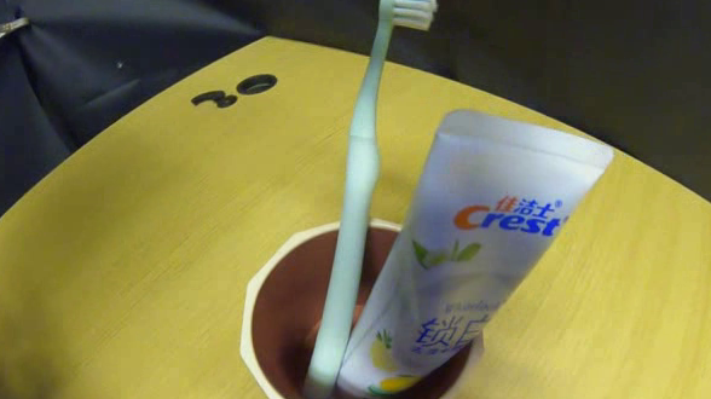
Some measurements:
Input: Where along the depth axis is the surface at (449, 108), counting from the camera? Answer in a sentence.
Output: It's about 42.0 cm away.
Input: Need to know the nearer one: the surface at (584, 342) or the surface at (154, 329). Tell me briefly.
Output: The surface at (584, 342).
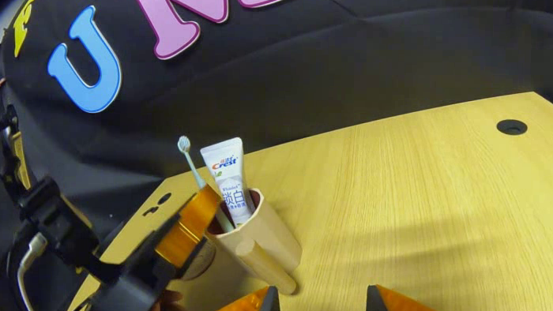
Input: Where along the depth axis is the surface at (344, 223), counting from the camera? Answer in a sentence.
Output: It's about 29.5 cm away.
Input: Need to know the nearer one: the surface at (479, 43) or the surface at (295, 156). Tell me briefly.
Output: The surface at (479, 43).
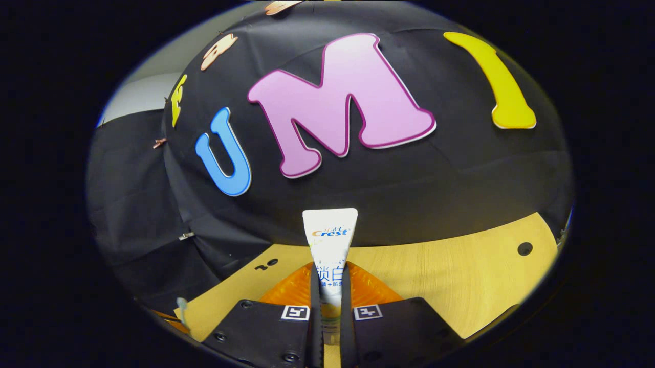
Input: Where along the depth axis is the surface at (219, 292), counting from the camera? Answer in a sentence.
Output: It's about 46.4 cm away.
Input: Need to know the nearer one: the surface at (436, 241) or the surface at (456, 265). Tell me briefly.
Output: The surface at (456, 265).
